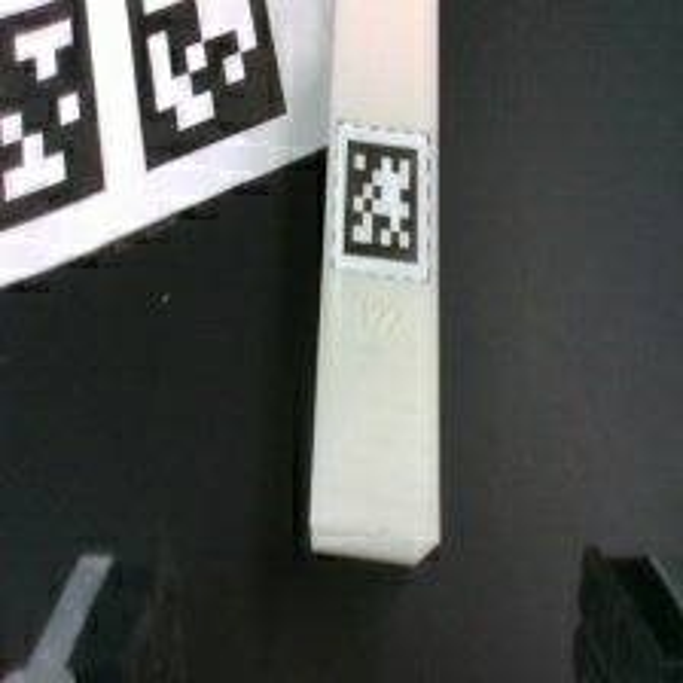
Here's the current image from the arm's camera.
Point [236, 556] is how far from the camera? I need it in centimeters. 13.7 cm
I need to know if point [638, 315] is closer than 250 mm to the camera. yes
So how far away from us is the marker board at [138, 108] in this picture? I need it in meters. 0.165 m
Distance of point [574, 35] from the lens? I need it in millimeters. 181 mm
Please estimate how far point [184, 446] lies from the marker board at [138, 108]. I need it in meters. 0.070 m
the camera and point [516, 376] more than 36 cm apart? no
